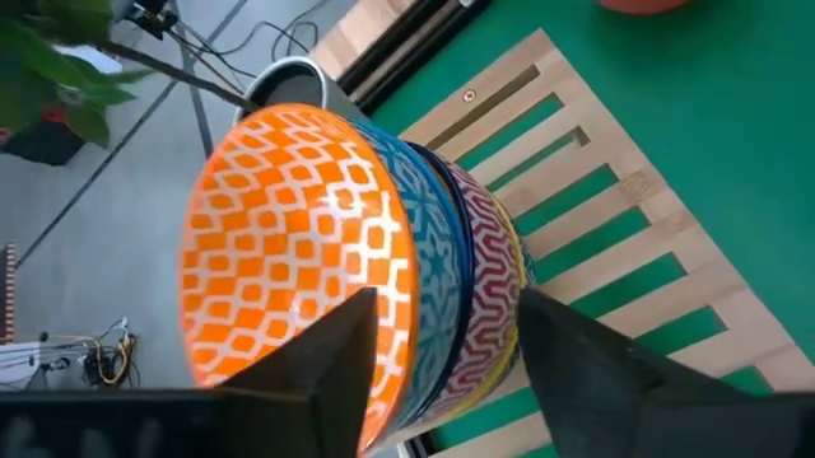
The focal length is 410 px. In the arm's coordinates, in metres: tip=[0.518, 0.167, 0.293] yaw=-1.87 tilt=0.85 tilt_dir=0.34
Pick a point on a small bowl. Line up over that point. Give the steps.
Small bowl: pixel (497, 274)
Spot straight below the gripper: (510, 317)
Gap right in the picture ~ -0.003 m
Gap up in the picture ~ 0.015 m
Picture right, in the arm's axes = (cos(yaw), sin(yaw)) = (cos(-1.87), sin(-1.87)) = (-0.295, -0.956)
Picture up, in the arm's axes = (-sin(yaw), cos(yaw)) = (0.956, -0.295)
Move = gap right * picture right + gap up * picture up = -0.003 * (-0.295, -0.956) + 0.015 * (0.956, -0.295) = (0.015, -0.002) m
New position = tip + move = (0.518, 0.167) + (0.015, -0.002) = (0.533, 0.165) m
Length of the move = sqrt(0.015**2 + (-0.002)**2) = 0.015 m
Lined up already (within 0.02 m)? 0.015 < 0.02, so yes
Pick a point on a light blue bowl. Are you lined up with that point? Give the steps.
Light blue bowl: pixel (425, 197)
Spot straight below the gripper: (510, 317)
Gap right in the picture ~ -0.008 m
Gap up in the picture ~ 0.033 m
Picture right, in the arm's axes = (cos(yaw), sin(yaw)) = (cos(-1.87), sin(-1.87)) = (-0.295, -0.956)
Picture up, in the arm's axes = (-sin(yaw), cos(yaw)) = (0.956, -0.295)
Move = gap right * picture right + gap up * picture up = -0.008 * (-0.295, -0.956) + 0.033 * (0.956, -0.295) = (0.034, -0.002) m
New position = tip + move = (0.518, 0.167) + (0.034, -0.002) = (0.552, 0.165) m
Length of the move = sqrt(0.034**2 + (-0.002)**2) = 0.034 m
Lined up (within 0.02 m)? 0.034 >= 0.02, so no
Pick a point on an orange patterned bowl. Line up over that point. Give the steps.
Orange patterned bowl: pixel (298, 237)
Spot straight below the gripper: (510, 317)
Gap right in the picture ~ -0.088 m
Gap up in the picture ~ 0.039 m
Picture right, in the arm's axes = (cos(yaw), sin(yaw)) = (cos(-1.87), sin(-1.87)) = (-0.295, -0.956)
Picture up, in the arm's axes = (-sin(yaw), cos(yaw)) = (0.956, -0.295)
Move = gap right * picture right + gap up * picture up = -0.088 * (-0.295, -0.956) + 0.039 * (0.956, -0.295) = (0.063, 0.073) m
New position = tip + move = (0.518, 0.167) + (0.063, 0.073) = (0.581, 0.240) m
Length of the move = sqrt(0.063**2 + 0.073**2) = 0.096 m
Lined up already (within 0.02 m)? 0.096 >= 0.02, so no
